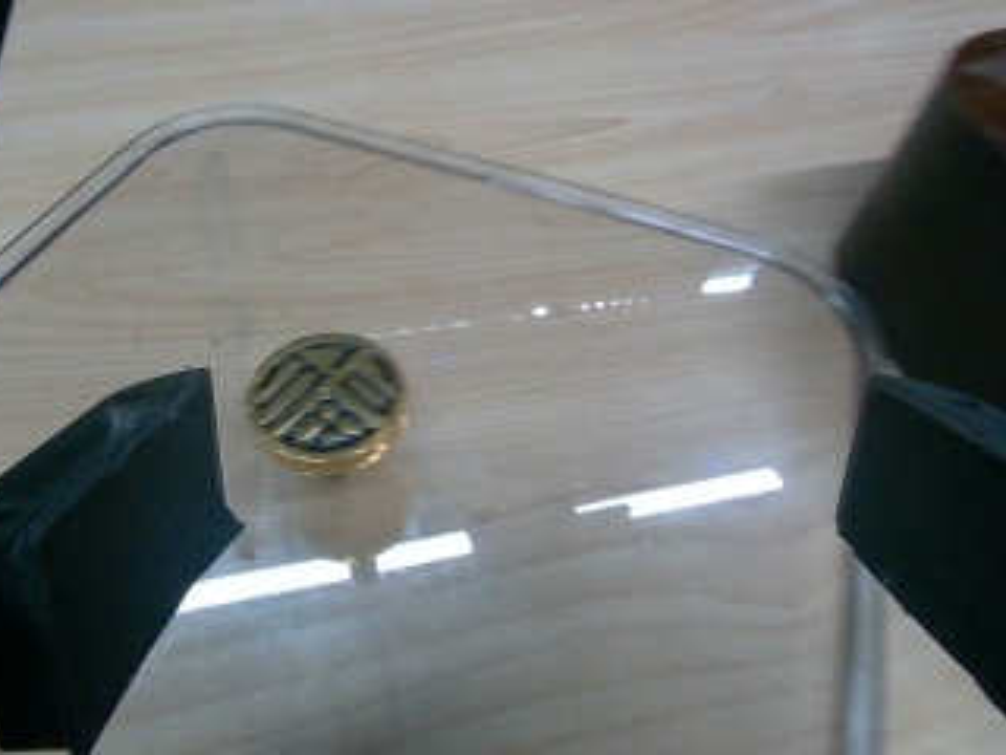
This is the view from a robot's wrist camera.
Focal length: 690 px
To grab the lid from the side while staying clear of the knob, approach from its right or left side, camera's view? Right.
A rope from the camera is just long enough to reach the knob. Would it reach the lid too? No.
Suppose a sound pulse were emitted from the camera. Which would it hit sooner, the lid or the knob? The knob.
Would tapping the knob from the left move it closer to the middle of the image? Yes.
